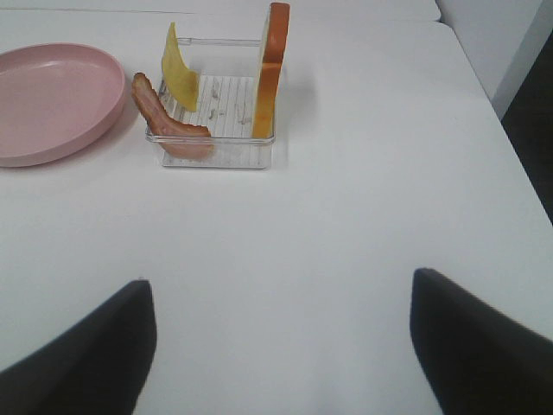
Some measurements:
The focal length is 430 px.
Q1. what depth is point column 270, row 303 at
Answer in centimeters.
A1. That's 37.1 centimeters.

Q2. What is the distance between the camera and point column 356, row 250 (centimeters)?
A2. 40.8 centimeters from the camera.

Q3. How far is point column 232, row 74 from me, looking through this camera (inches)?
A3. Looks like 22.9 inches.

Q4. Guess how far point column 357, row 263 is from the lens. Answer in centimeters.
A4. It's about 39.9 centimeters away.

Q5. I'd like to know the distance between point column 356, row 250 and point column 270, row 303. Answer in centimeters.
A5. About 9.7 centimeters apart.

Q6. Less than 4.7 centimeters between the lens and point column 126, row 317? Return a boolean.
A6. False

